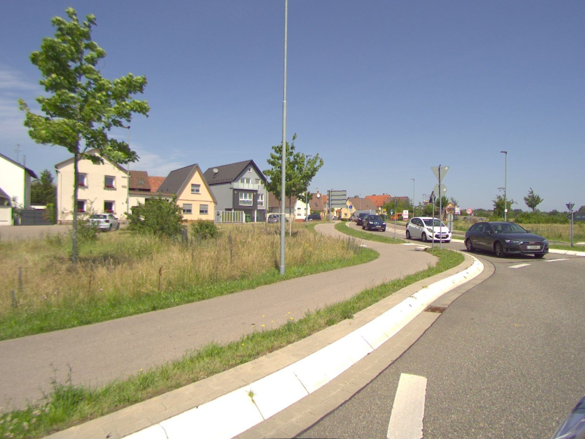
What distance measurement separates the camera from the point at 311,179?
74.3 feet

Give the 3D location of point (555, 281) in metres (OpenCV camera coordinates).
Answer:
(6.30, 1.43, 8.49)

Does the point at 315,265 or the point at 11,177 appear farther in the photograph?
the point at 11,177

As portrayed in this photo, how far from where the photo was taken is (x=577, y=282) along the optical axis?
8326mm

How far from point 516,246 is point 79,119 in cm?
1505

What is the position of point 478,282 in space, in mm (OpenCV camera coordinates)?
(4476, 1456, 8611)

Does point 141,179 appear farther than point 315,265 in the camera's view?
Yes

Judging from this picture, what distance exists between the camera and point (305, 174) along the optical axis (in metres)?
21.4

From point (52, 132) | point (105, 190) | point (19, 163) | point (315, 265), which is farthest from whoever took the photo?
point (19, 163)

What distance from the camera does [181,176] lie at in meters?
52.1

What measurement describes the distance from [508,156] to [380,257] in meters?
29.6

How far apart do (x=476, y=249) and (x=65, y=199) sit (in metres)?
38.1

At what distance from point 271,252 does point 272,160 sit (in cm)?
1115

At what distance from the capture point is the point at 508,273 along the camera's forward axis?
989cm

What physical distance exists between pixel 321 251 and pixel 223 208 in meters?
53.9

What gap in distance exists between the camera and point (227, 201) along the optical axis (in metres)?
63.5

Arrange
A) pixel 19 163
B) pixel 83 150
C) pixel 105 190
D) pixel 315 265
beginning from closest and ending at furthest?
pixel 83 150
pixel 315 265
pixel 105 190
pixel 19 163

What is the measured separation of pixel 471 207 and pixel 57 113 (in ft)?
121

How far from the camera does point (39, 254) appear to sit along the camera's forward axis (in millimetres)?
11271

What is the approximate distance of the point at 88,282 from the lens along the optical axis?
712cm

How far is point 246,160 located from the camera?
65964 mm

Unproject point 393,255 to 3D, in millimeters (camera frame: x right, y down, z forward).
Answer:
(4350, 1488, 15494)

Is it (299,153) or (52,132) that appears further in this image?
(299,153)
